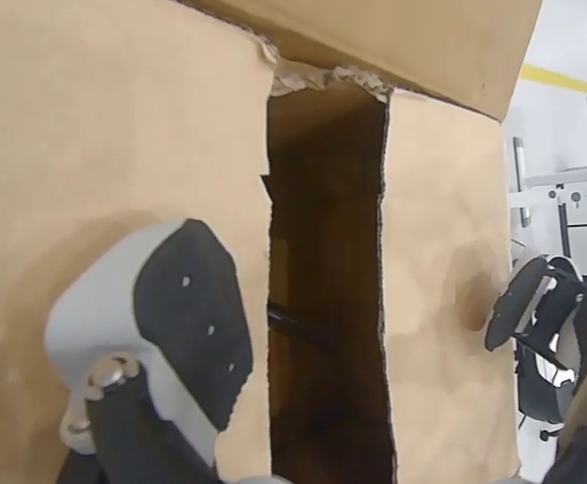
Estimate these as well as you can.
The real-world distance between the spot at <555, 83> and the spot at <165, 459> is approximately 345.7 cm.
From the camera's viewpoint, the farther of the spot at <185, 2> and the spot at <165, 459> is the spot at <185, 2>.
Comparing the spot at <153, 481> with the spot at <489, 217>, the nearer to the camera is the spot at <153, 481>.
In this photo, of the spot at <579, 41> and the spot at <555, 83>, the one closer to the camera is the spot at <555, 83>.
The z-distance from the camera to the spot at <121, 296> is 7.9 cm.
